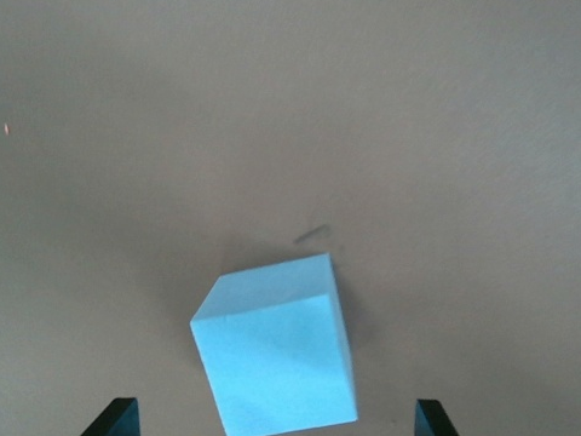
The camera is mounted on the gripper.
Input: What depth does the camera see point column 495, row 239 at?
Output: About 9.2 in
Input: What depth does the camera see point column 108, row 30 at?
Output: About 9.0 in
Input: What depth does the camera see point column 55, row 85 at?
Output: About 9.3 in
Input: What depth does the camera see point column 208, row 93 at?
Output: About 9.1 in
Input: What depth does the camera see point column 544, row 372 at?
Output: About 9.7 in
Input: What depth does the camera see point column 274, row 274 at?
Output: About 8.9 in
